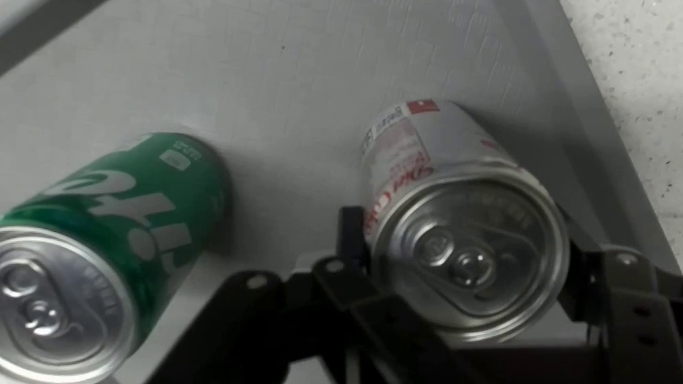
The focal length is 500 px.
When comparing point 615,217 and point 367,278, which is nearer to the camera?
point 367,278

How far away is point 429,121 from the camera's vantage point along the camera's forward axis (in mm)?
180

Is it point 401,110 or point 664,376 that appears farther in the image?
point 401,110

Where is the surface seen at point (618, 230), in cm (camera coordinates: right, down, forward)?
(13.3, 1.8, 23.5)

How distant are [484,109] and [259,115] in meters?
0.10

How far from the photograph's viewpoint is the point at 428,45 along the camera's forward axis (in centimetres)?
21.4

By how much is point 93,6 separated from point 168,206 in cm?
10.2

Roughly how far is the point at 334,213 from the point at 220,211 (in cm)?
5.4

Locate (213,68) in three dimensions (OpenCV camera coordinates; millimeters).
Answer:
(-57, -55, 222)

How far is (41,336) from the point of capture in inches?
5.79

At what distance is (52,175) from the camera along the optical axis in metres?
0.24

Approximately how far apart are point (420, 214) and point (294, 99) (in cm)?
11.0

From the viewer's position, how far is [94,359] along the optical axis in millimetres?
150

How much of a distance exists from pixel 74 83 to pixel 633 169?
0.25m

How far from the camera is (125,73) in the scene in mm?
224

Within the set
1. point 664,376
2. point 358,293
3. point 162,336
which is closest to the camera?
point 664,376

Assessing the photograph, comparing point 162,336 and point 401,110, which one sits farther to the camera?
point 162,336

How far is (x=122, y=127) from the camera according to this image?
23.3 centimetres

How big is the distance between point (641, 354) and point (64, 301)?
142 millimetres

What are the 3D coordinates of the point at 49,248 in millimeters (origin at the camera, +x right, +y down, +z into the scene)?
(-79, 15, 139)

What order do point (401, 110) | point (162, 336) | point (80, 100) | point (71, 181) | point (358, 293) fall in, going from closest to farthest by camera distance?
point (358, 293) → point (71, 181) → point (401, 110) → point (80, 100) → point (162, 336)

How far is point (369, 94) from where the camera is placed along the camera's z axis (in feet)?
0.73

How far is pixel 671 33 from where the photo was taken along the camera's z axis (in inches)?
8.29
